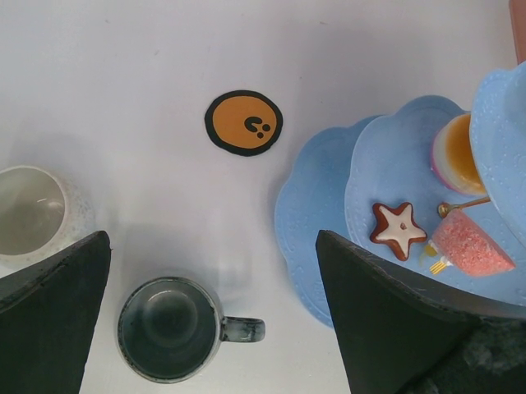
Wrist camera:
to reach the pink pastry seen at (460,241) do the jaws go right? yes
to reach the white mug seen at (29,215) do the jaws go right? no
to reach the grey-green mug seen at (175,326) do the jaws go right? no
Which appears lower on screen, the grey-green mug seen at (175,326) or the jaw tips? the grey-green mug seen at (175,326)
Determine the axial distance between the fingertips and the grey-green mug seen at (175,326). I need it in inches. approximately 1.7 in
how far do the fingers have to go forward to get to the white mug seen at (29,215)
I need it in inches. approximately 5.0 in
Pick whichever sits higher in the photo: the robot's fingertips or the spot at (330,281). the robot's fingertips
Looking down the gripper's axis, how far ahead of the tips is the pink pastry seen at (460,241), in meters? approximately 0.057 m
